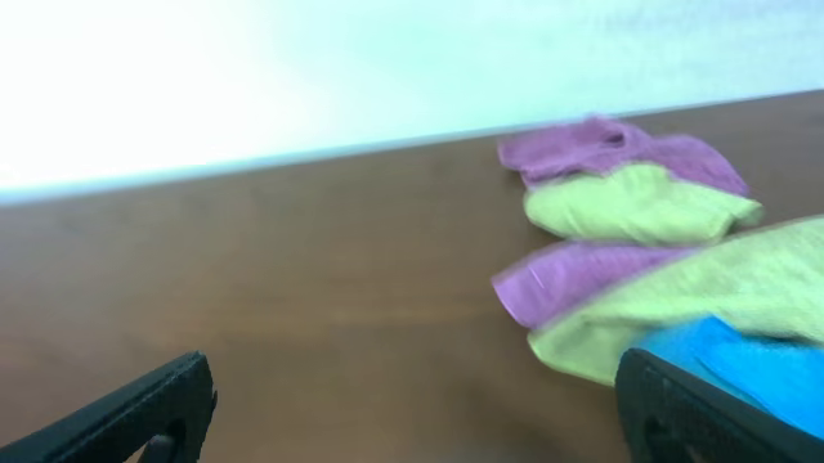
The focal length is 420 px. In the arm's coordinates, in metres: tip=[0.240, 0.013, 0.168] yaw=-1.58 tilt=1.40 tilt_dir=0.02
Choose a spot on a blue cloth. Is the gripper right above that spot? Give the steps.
Blue cloth: pixel (767, 372)
Spot straight below the gripper: below the picture
Error right in the picture ≈ 0.156 m
Error up in the picture ≈ 0.069 m
Picture right, in the arm's axes = (cos(yaw), sin(yaw)) = (cos(-1.58), sin(-1.58)) = (-0.009, -1.000)
Picture up, in the arm's axes = (-sin(yaw), cos(yaw)) = (1.000, -0.009)
Move = error right * picture right + error up * picture up = 0.156 * (-0.009, -1.000) + 0.069 * (1.000, -0.009) = (0.068, -0.157) m
Target = tip + move = (0.240, 0.013) + (0.068, -0.157) = (0.308, -0.144) m
Length of the move = sqrt(0.068^2 + (-0.157)^2) = 0.171 m
Lined up (within 0.02 m)? 0.171 >= 0.02, so no
